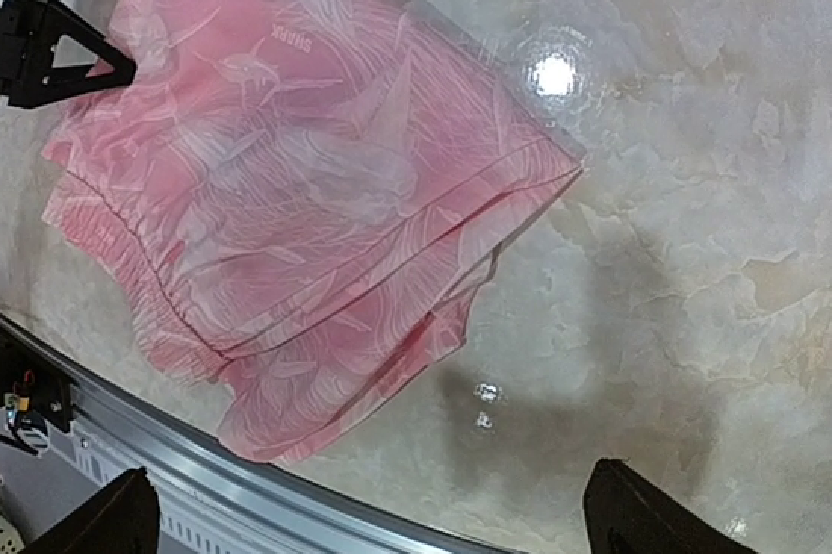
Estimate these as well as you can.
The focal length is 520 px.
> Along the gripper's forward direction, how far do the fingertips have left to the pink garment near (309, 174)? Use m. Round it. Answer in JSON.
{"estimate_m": 0.18}
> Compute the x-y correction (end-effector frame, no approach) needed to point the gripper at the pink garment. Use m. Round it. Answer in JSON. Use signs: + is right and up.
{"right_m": -0.03, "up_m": 0.01}
